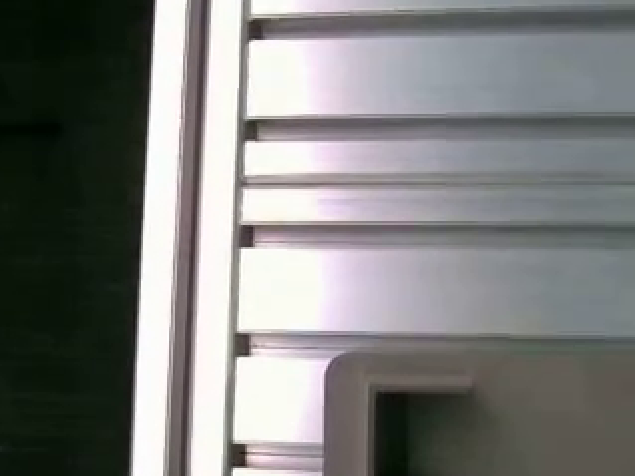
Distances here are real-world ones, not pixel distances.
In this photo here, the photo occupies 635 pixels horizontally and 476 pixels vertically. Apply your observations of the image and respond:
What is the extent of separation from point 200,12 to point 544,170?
0.139 metres

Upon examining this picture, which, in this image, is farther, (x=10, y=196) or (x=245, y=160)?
(x=10, y=196)

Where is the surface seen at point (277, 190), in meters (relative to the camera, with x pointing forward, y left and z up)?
(0.286, 0.014, 0.017)

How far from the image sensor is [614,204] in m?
0.277

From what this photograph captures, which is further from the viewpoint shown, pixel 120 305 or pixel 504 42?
pixel 120 305

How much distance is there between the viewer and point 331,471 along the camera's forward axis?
26.2 centimetres

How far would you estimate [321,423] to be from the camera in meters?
0.276

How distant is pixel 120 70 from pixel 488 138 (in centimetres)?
99.3

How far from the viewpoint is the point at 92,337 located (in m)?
1.114

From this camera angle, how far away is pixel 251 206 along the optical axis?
0.939 feet

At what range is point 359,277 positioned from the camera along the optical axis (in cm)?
27.8

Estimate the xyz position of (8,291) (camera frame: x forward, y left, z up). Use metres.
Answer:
(1.128, 0.443, -0.078)

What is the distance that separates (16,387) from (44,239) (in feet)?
0.704

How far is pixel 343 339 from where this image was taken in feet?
0.917

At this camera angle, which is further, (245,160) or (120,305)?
(120,305)

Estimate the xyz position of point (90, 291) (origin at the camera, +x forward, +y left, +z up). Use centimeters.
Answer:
(112.5, 32.4, -7.8)

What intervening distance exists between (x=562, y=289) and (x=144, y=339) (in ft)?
0.485

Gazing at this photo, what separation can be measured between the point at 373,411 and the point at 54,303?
0.953 m

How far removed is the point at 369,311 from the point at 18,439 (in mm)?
967

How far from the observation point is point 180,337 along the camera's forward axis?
27.7 cm

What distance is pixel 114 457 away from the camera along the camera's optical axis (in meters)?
1.085
